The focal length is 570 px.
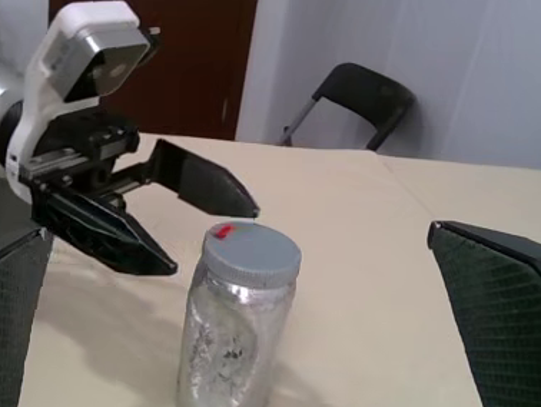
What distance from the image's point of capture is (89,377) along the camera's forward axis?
33.4cm

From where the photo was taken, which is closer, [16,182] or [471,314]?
[471,314]

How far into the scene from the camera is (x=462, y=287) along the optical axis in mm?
98

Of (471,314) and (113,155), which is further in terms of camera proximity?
(113,155)

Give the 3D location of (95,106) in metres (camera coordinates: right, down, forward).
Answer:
(-0.093, -0.052, 0.293)

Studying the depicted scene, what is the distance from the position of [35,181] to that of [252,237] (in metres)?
0.115

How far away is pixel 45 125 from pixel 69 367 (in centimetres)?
15.5

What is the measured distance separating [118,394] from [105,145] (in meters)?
0.150

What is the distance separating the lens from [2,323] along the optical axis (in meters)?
0.077

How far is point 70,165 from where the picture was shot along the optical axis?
0.900 feet

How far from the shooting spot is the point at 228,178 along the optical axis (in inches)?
12.89

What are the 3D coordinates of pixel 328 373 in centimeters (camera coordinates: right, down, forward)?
(3.8, 11.4, 39.2)

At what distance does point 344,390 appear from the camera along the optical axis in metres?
0.381

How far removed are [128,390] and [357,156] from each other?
55.5cm

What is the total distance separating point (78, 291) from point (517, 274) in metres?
0.364

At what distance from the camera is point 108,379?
13.27 inches

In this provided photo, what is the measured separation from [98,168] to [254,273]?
98 millimetres

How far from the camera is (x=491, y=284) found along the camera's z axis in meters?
0.089

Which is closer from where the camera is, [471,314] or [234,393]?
[471,314]

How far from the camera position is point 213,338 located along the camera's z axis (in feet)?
0.977

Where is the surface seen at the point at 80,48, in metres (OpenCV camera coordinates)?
(-0.081, -0.067, 0.234)
